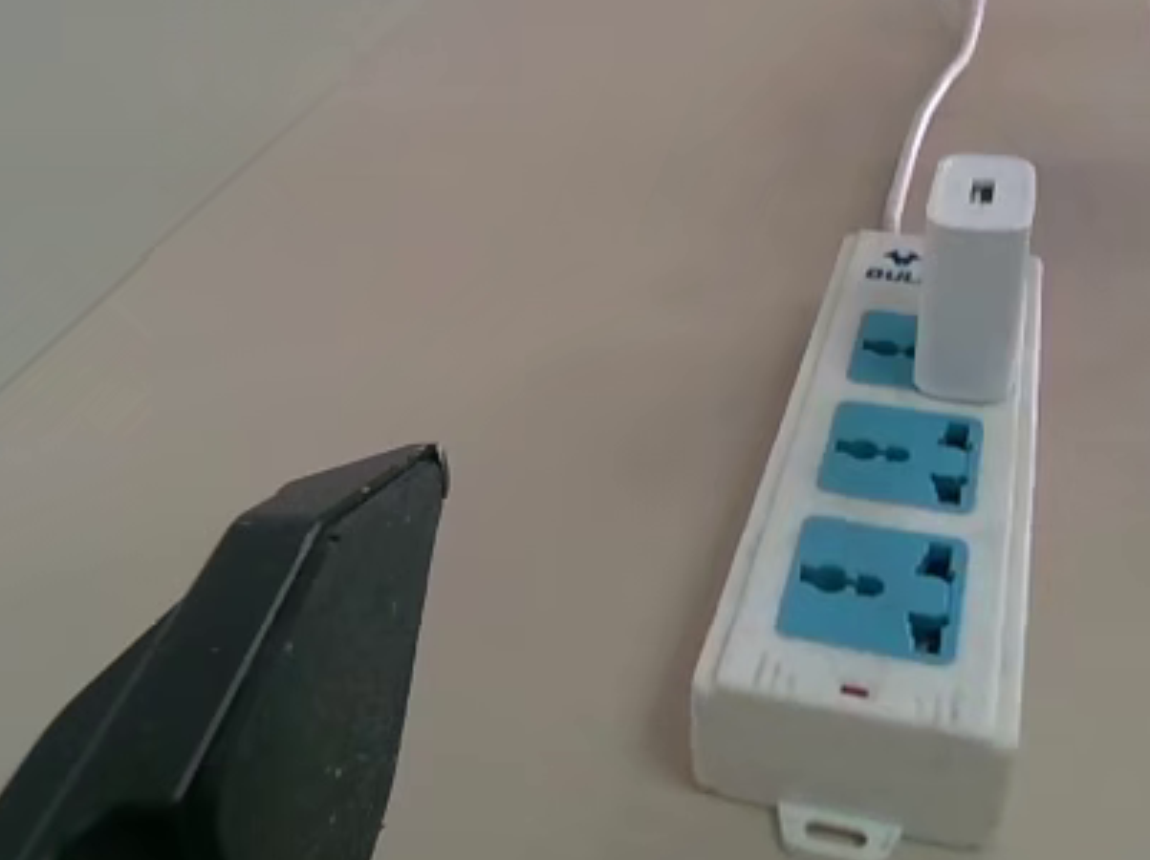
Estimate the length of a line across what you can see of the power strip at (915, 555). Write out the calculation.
Physical size: about 5.6 cm
Opposite edges: (748, 524), (1028, 576)
Size in the image = sqrt((1028 - 748)^2 + (576 - 524)^2) = 285 px
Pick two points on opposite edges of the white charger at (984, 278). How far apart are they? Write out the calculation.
Physical size: about 2.2 cm
Opposite edges: (924, 273), (1021, 282)
Size in the image = sqrt((1021 - 924)^2 + (282 - 273)^2) = 97 px
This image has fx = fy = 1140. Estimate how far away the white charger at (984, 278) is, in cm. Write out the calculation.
Distance from the camera = focal length * physical size / size in the image = 1140 * 2.2 / 97 = 25.9 cm
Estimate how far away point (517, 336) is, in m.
0.353
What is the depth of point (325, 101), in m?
0.506
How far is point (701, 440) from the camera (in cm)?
31.0
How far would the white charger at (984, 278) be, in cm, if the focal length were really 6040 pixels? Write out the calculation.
Distance from the camera = focal length * physical size / size in the image = 6040 * 2.2 / 97 = 137.0 cm
